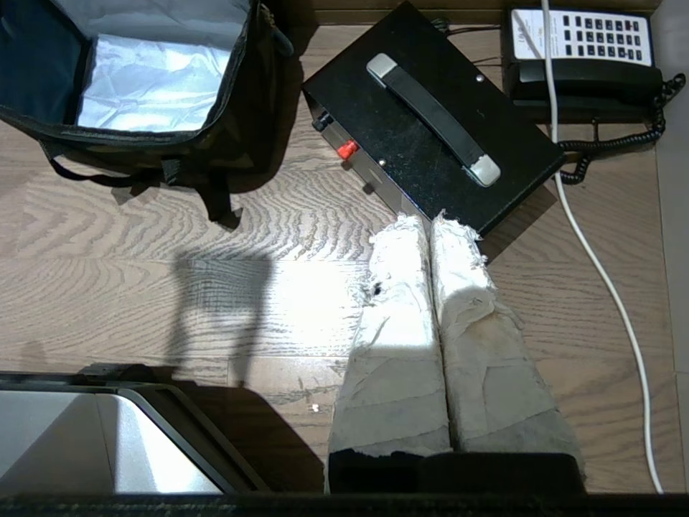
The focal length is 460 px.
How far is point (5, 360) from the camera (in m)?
0.64
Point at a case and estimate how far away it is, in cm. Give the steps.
Pixel: (427, 130)
Endpoints: (348, 45), (510, 212)
Size in pixels = sqrt((510 - 348)**2 + (212 - 45)**2) = 233 px
Actual size ~ 27.8 cm
Depth = focal length * actual size / size in pixels = 460 * 27.8 / 233 = 54.9 cm
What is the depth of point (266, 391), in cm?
62.5
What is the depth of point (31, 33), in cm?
59.0
